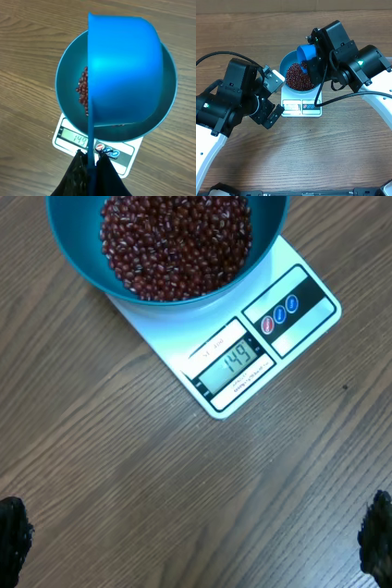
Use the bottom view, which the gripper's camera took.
Is the flat white rectangular scale at (255,338) positioned less than 40 centimetres from the arm's fingertips? Answer yes or no.
Yes

For alignment with the small dark red-brown beans at (177,245), what lateral step should the arm take in cm? A rough figure will do.
Probably 2 centimetres left.

tcp to the small dark red-brown beans at (177,245) along the approach axis, how far
(in cm) A rough figure will do.
24 centimetres ahead.

